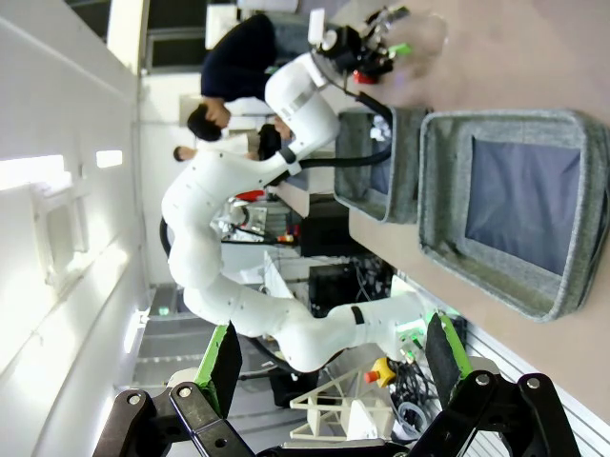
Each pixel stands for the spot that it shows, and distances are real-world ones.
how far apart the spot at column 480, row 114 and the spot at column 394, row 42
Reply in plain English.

Taking depth into account, the spot at column 480, row 114 and the spot at column 394, row 42 are 0.27 m apart.

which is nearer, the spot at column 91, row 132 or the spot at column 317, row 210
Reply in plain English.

Checking the spot at column 91, row 132 against the spot at column 317, row 210, the one with less depth is the spot at column 317, row 210.

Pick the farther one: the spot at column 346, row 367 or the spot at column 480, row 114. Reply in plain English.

Of the spot at column 346, row 367 and the spot at column 480, row 114, the more remote from the camera is the spot at column 346, row 367.

